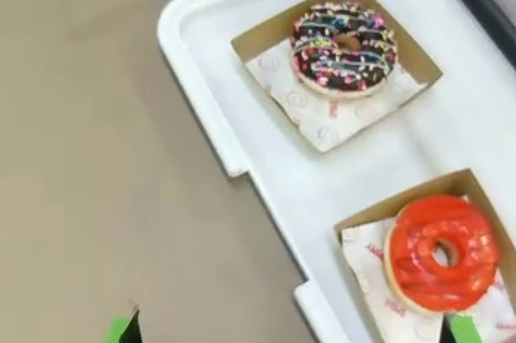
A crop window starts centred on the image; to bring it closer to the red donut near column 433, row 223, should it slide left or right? right
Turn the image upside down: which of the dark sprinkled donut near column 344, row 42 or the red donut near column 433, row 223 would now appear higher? the red donut
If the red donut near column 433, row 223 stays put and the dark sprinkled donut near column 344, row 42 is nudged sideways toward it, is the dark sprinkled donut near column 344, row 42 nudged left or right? right
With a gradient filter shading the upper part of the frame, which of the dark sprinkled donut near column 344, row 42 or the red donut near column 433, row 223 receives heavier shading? the dark sprinkled donut
